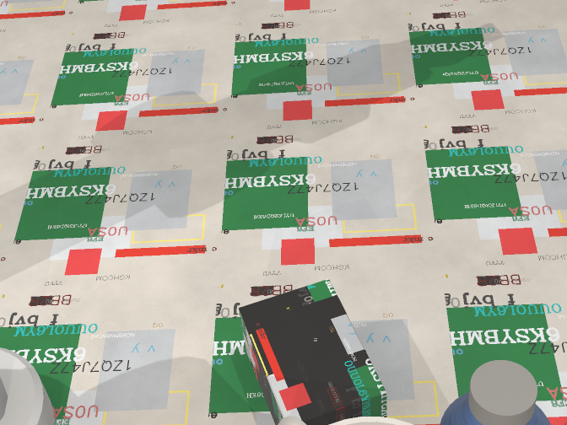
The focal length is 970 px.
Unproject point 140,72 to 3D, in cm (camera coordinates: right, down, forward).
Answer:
(-12.5, -12.3, 85.4)

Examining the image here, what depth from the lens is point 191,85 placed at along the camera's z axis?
83.6 centimetres

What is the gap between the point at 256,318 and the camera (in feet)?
1.949

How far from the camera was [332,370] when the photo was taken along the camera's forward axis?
0.563 meters

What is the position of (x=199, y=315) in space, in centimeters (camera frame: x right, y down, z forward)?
(-5.7, 7.0, 66.1)

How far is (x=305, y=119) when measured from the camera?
79.3 cm

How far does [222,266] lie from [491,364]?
0.918ft

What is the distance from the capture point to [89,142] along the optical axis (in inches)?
31.30

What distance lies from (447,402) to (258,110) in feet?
1.030

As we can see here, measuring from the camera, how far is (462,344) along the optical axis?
62.8 cm

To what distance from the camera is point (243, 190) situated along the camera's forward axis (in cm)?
74.2

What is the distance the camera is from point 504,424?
437 mm

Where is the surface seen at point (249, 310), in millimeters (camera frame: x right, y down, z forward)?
(-21, 60, 599)

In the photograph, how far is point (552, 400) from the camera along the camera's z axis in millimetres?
594

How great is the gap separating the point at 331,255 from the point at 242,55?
0.250m
